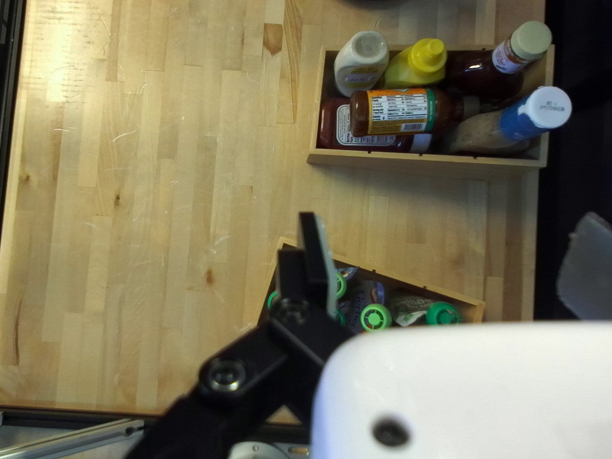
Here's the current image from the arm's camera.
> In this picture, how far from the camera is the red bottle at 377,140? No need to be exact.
About 22 in.
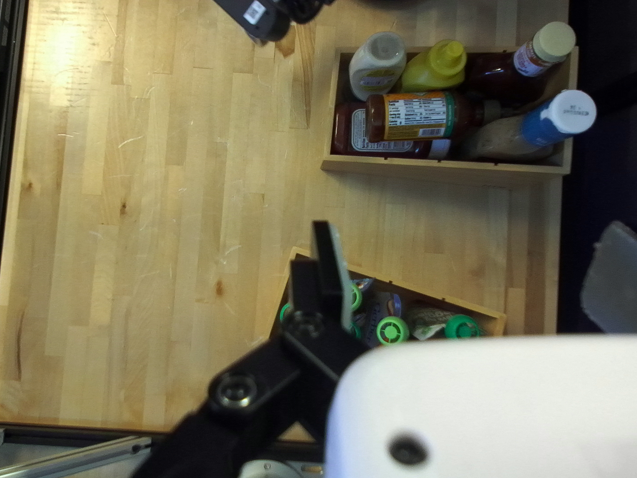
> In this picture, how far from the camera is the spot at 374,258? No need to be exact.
About 25 in.
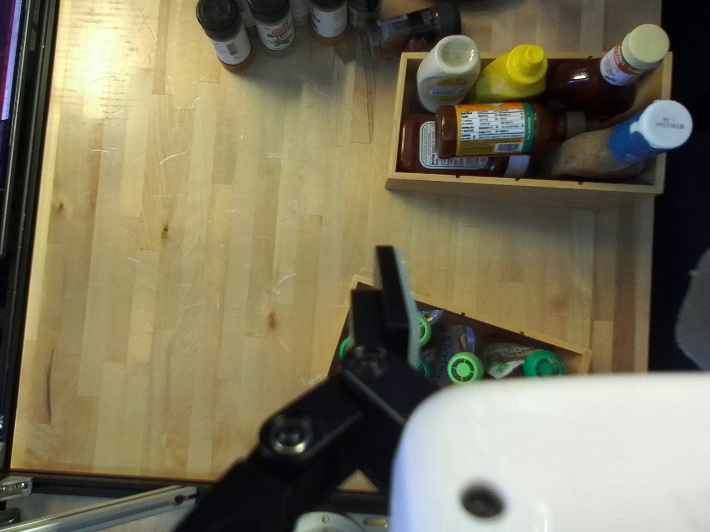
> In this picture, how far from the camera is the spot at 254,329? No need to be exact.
About 25 in.
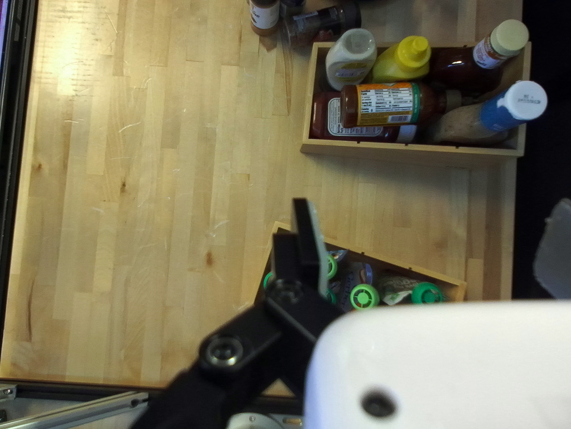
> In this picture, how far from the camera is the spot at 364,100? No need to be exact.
About 21 in.
